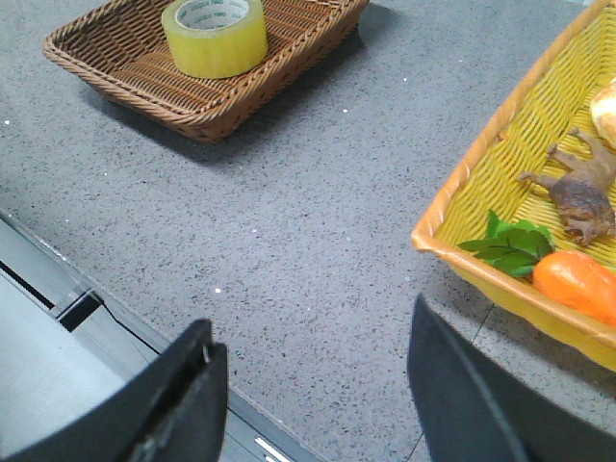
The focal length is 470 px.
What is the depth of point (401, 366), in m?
0.32
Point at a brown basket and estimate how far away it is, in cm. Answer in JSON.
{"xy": [192, 96], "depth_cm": 51.1}
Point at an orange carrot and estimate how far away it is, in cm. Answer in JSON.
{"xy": [577, 284], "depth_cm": 29.7}
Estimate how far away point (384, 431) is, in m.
0.30
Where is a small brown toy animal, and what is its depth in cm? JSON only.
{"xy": [577, 192], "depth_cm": 35.6}
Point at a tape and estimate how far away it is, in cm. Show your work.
Location: (215, 34)
Opposite edges: (166, 39), (267, 39)
Span in the image = 267 - 166 = 101 px
Real span ≈ 10.7 cm
Depth = focal length × real span / span in the image = 470 × 10.7 / 101 = 49.8 cm
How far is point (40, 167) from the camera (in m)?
0.47
